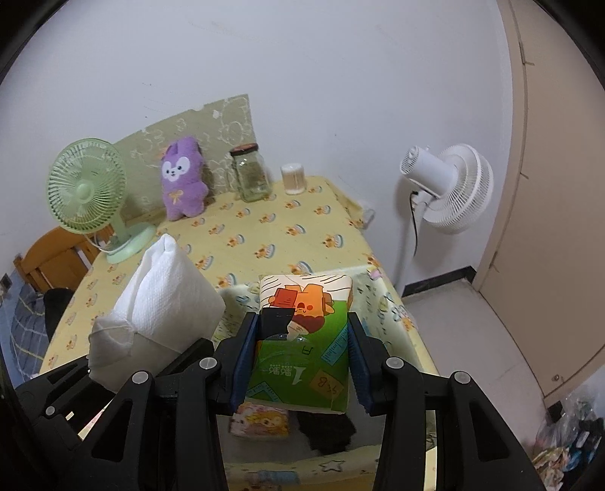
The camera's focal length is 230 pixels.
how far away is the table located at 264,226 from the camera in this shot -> ~18.2 inches.
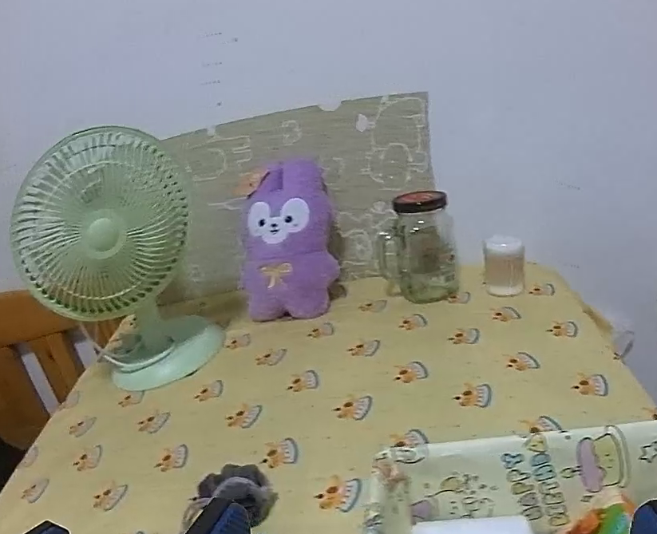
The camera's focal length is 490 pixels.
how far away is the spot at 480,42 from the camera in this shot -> ~25.2 inches.
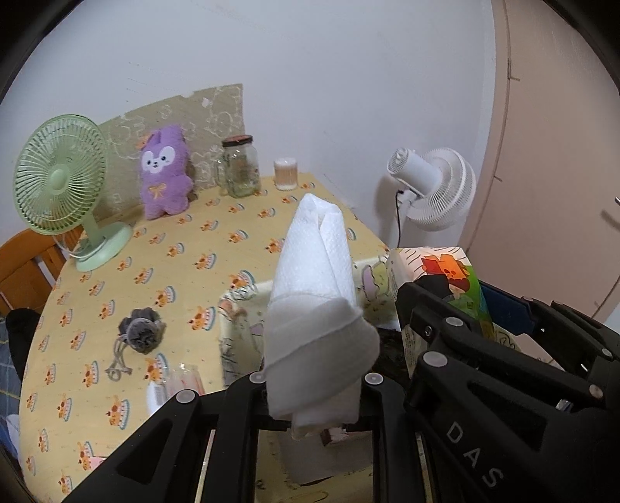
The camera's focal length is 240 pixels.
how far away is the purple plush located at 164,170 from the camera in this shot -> ~16.6 inches.
